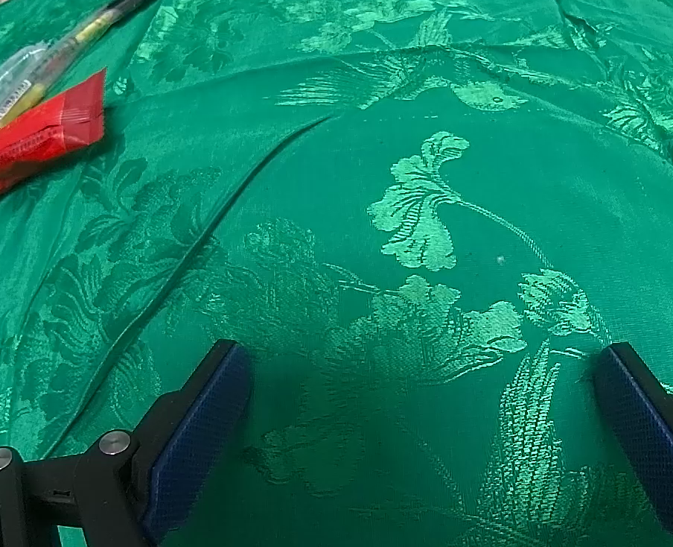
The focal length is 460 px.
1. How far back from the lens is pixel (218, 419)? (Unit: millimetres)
99 millimetres
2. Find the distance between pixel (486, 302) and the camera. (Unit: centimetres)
12.4 centimetres
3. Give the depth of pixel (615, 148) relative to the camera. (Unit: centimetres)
14.4 centimetres
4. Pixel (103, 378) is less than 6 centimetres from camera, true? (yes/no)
no
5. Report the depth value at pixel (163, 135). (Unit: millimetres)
185 millimetres
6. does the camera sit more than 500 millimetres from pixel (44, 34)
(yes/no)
no
